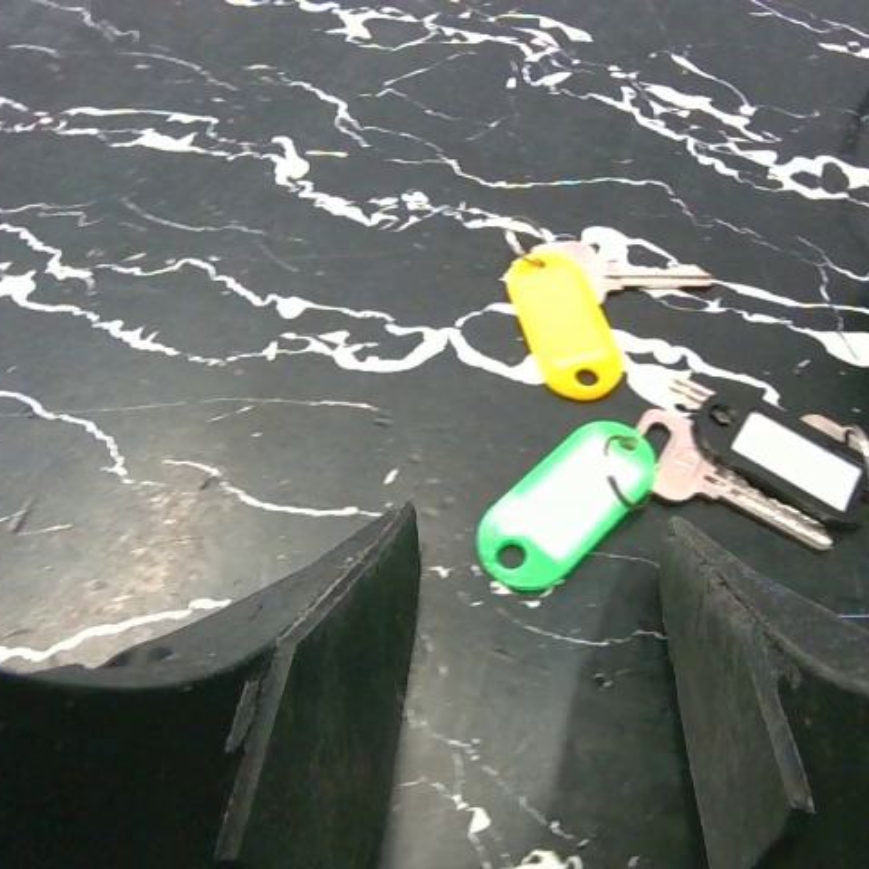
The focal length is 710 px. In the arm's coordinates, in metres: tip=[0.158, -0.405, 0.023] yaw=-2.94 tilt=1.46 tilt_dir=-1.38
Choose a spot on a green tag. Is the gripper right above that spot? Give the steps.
Green tag: pixel (538, 533)
Going straight down, the gripper lands at: (527, 541)
Gap right in the image ≈ 0.002 m
Gap up in the image ≈ 0.002 m
Image right, in the arm's axes = (cos(yaw), sin(yaw)) = (cos(-2.94), sin(-2.94)) = (-0.980, -0.200)
Image up, in the arm's axes = (-sin(yaw), cos(yaw)) = (0.200, -0.980)
Move = gap right · image right + gap up · image up = 0.002 · (-0.980, -0.200) + 0.002 · (0.200, -0.980) = (-0.002, -0.002) m
Goal = tip + move = (0.158, -0.405) + (-0.002, -0.002) = (0.156, -0.407) m
Length of the move = √((-0.002)² + (-0.002)²) = 0.003 m
Lined up (within 0.02 m)? 0.003 < 0.02, so yes
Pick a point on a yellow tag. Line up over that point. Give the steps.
Yellow tag: pixel (571, 339)
Going straight down, the gripper lands at: (527, 541)
Gap right in the image ≈ 0.011 m
Gap up in the image ≈ 0.057 m
Image right, in the arm's axes = (cos(yaw), sin(yaw)) = (cos(-2.94), sin(-2.94)) = (-0.980, -0.200)
Image up, in the arm's axes = (-sin(yaw), cos(yaw)) = (0.200, -0.980)
Move = gap right · image right + gap up · image up = 0.011 · (-0.980, -0.200) + 0.057 · (0.200, -0.980) = (0.001, -0.058) m
Goal = tip + move = (0.158, -0.405) + (0.001, -0.058) = (0.159, -0.463) m
Length of the move = √(0.001² + (-0.058)²) = 0.058 m
Already lined up (within 0.02 m)? 0.058 ≥ 0.02, so no
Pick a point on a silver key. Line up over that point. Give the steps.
Silver key: pixel (687, 475)
Going straight down, the gripper lands at: (527, 541)
Gap right in the image ≈ 0.039 m
Gap up in the image ≈ 0.020 m
Image right, in the arm's axes = (cos(yaw), sin(yaw)) = (cos(-2.94), sin(-2.94)) = (-0.980, -0.200)
Image up, in the arm's axes = (-sin(yaw), cos(yaw)) = (0.200, -0.980)
Move = gap right · image right + gap up · image up = 0.039 · (-0.980, -0.200) + 0.020 · (0.200, -0.980) = (-0.034, -0.027) m
Goal = tip + move = (0.158, -0.405) + (-0.034, -0.027) = (0.124, -0.432) m
Length of the move = √((-0.034)² + (-0.027)²) = 0.043 m
Already lined up (within 0.02 m)? 0.043 ≥ 0.02, so no
